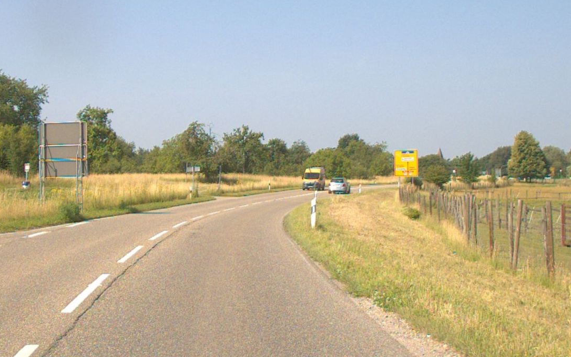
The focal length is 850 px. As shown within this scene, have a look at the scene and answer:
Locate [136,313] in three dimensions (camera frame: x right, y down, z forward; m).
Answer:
(-1.71, 1.48, 9.62)

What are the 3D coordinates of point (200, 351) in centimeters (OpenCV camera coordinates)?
(-77, 149, 761)

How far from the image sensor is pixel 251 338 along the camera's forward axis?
8293 millimetres

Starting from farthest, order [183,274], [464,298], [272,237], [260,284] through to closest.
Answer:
[272,237] > [183,274] > [260,284] > [464,298]

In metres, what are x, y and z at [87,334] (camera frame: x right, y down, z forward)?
(-1.96, 1.48, 8.29)

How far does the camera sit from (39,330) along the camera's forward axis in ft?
27.3

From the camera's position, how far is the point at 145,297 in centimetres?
1096

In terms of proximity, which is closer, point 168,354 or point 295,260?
point 168,354

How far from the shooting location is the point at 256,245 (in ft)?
65.5

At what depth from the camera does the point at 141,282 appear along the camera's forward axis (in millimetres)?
12552

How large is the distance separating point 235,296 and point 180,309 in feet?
4.74

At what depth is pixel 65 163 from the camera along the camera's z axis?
124 ft

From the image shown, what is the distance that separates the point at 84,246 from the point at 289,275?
6448 mm

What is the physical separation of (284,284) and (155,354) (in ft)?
17.9

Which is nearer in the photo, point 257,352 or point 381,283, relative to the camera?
point 257,352

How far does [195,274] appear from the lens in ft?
45.7

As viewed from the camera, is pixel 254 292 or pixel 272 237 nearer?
pixel 254 292

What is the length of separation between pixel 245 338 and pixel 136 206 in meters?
33.9

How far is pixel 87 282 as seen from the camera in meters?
12.3

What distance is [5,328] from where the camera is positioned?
333 inches

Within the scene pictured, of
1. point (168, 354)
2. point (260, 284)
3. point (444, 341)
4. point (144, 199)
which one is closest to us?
point (168, 354)

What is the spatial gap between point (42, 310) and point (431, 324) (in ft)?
14.2

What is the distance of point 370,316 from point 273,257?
729cm
